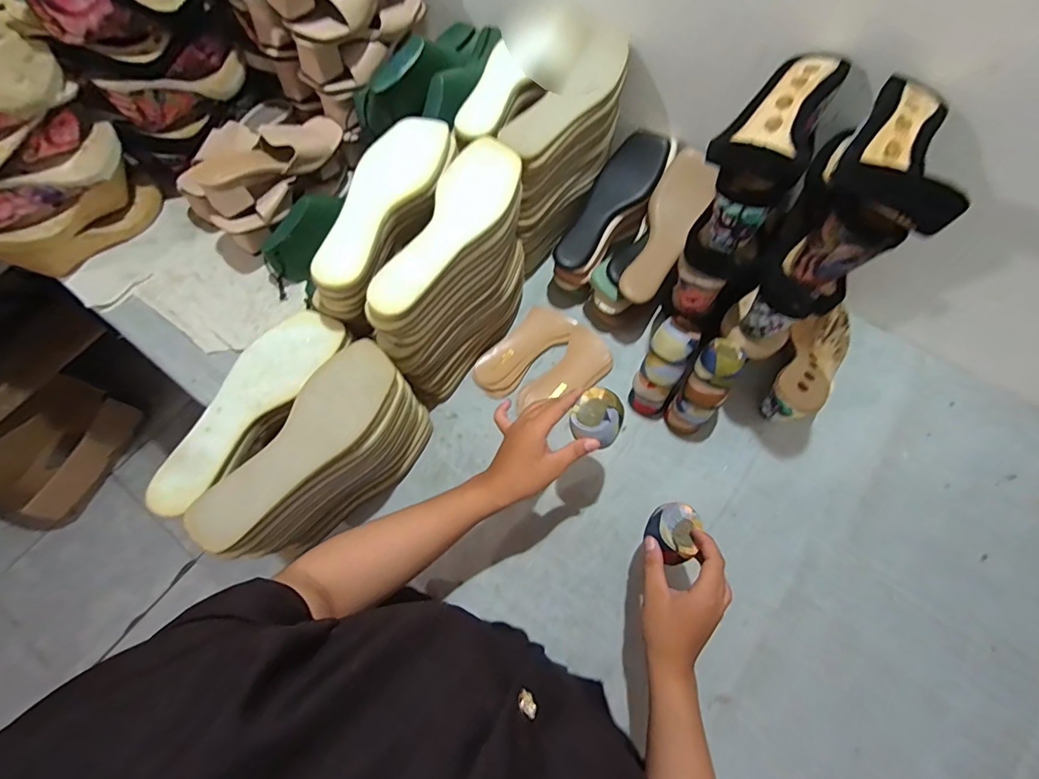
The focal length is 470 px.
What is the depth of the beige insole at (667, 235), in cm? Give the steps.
Edge pixels: (703, 159), (624, 298)
Real size ≈ 22.3 cm
Size in pixels = √((703 - 624)² + (298 - 159)²) = 160 px
Depth = focal length · real size / size in pixels = 470 · 22.3 / 160 = 65.5 cm
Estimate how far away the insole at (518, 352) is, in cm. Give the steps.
Edge pixels: (481, 390), (561, 312)
Real size ≈ 16.6 cm
Size in pixels = √((561 - 481)² + (390 - 312)²) = 112 px
Depth = focal length · real size / size in pixels = 470 · 16.6 / 112 = 69.7 cm
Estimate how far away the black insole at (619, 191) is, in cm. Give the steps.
Edge pixels: (657, 133), (569, 270)
Real size ≈ 23.5 cm
Size in pixels = √((657 - 569)² + (270 - 133)²) = 163 px
Depth = focal length · real size / size in pixels = 470 · 23.5 / 163 = 67.8 cm
